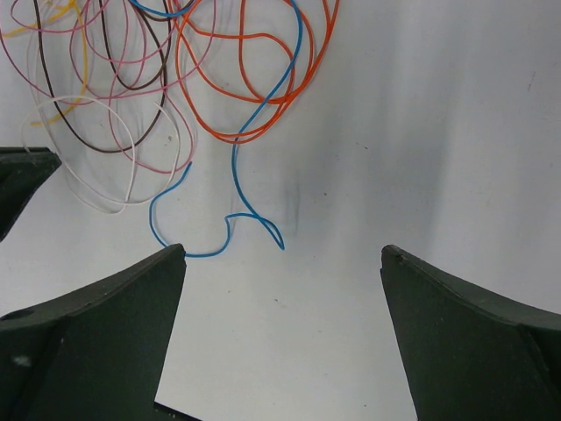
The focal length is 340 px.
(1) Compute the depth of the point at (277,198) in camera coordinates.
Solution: 0.234 m
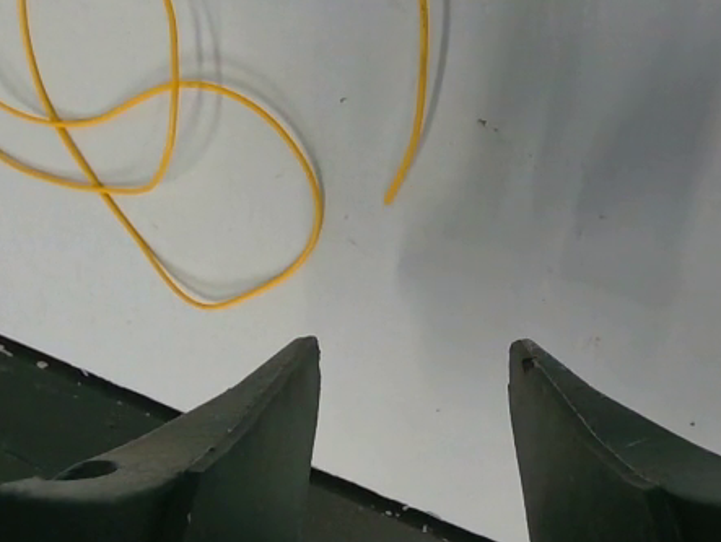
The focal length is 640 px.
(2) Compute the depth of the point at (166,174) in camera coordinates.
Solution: 0.214 m
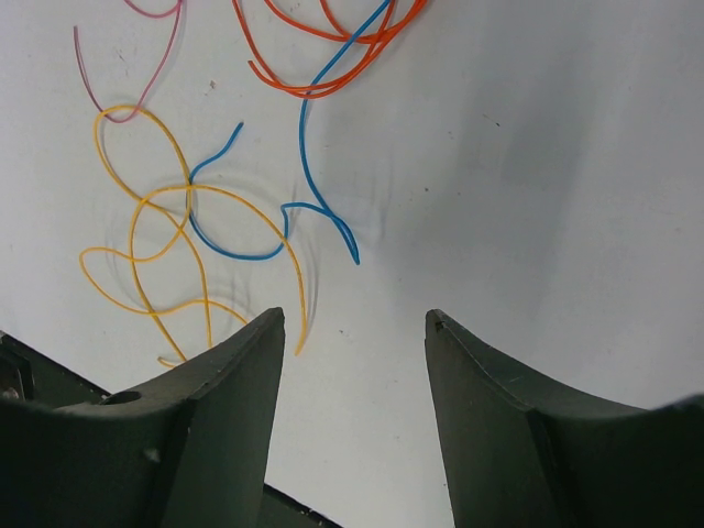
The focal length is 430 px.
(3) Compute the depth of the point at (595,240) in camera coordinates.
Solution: 0.163 m
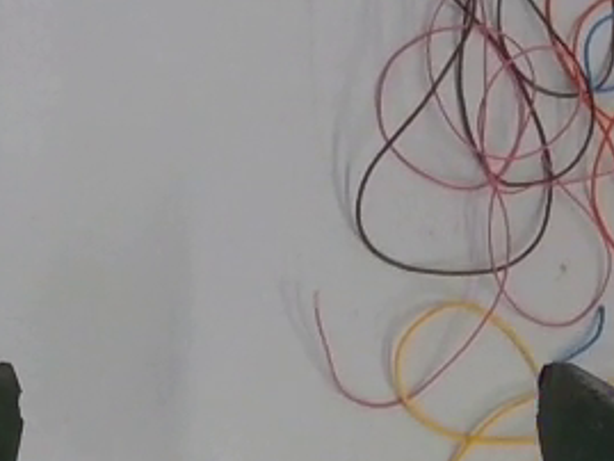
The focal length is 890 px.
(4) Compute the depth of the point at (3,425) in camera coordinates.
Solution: 0.139 m
